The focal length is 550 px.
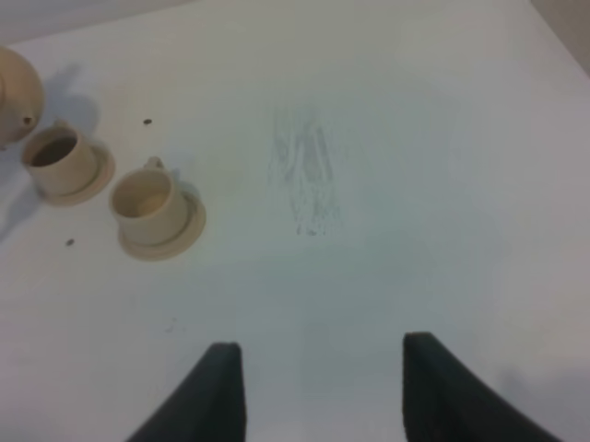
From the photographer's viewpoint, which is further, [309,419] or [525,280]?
[525,280]

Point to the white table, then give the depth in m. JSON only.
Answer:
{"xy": [387, 230], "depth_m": 0.456}

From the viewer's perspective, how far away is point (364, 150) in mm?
517

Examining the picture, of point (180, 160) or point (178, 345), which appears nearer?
point (178, 345)

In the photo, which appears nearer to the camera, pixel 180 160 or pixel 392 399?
pixel 392 399

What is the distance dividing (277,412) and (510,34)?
0.456m

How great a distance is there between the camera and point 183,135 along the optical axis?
569 millimetres

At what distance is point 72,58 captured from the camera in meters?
0.690

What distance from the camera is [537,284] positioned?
0.405 m

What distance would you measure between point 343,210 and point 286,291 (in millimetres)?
91

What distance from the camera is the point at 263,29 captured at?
667 mm

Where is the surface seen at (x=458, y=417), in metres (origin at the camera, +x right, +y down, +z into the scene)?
(0.025, 0.029, 0.083)

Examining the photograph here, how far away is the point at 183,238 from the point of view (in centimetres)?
47.4

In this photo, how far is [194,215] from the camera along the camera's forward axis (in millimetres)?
489

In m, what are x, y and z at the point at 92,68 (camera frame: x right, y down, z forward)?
(-0.239, -0.187, 0.669)

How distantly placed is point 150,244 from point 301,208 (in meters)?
0.132

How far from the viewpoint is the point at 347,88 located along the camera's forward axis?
576 millimetres

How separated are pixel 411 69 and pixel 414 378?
1.708ft
